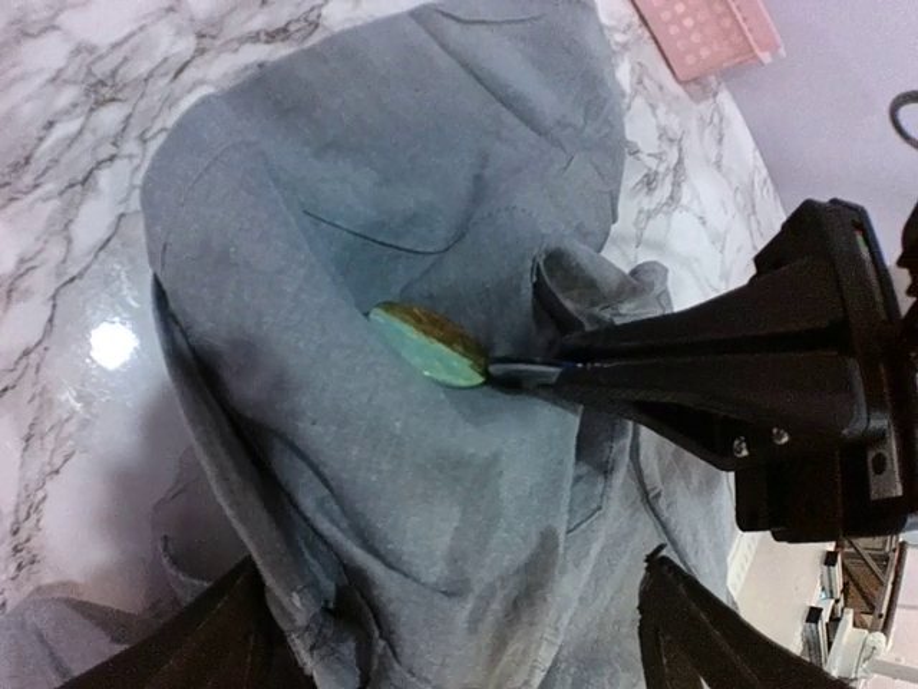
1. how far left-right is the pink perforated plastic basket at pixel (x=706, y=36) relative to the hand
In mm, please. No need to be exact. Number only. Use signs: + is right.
+212
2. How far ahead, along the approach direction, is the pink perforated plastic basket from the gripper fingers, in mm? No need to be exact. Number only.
340
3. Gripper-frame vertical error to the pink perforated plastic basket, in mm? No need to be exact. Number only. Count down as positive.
-182
